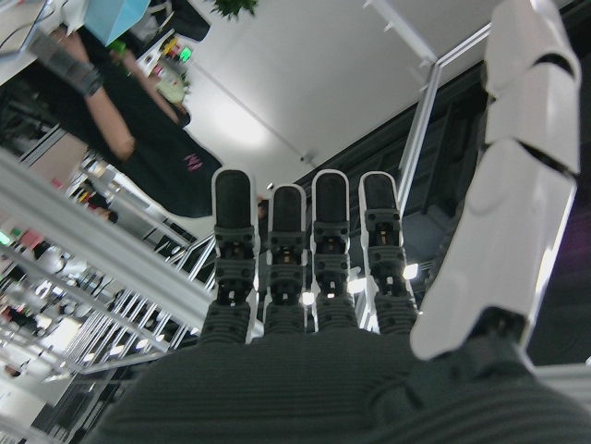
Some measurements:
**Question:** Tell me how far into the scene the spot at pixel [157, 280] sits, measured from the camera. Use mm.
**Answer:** About 552 millimetres from the camera.

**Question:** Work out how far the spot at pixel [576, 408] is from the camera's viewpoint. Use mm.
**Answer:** About 88 millimetres from the camera.

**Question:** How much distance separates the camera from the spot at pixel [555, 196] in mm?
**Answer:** Around 105 millimetres.

